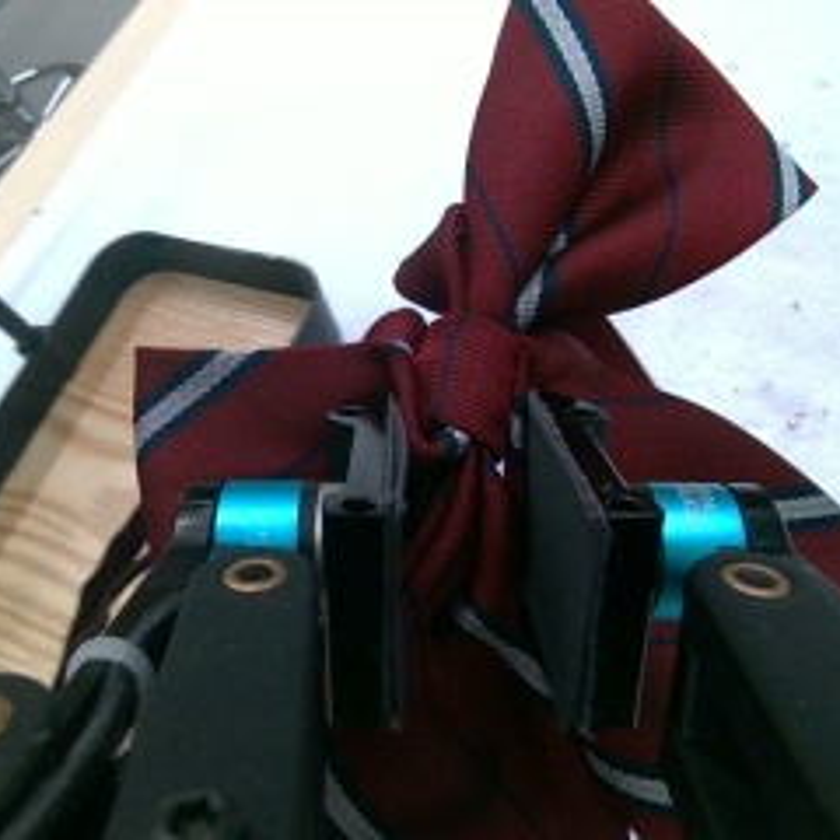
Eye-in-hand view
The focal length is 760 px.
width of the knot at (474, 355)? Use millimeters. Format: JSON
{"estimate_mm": 14}
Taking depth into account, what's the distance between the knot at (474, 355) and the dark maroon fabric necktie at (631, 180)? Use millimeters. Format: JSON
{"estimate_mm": 32}
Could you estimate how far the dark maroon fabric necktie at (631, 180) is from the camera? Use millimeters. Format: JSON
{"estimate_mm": 101}
